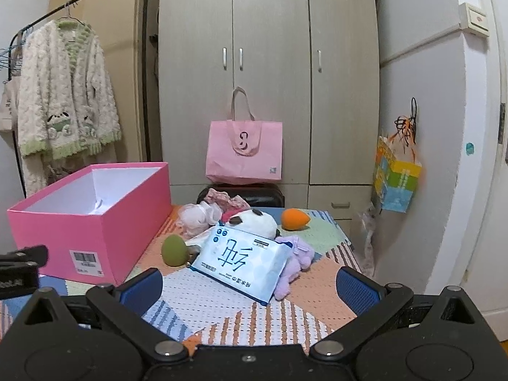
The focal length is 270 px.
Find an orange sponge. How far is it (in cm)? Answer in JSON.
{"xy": [293, 218], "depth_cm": 49.7}
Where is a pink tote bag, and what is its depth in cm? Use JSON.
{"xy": [245, 151], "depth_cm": 112.0}
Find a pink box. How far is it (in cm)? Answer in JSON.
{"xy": [96, 220], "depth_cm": 29.6}
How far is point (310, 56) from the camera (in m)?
1.07
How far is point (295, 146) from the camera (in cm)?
122.8
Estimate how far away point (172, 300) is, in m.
0.32
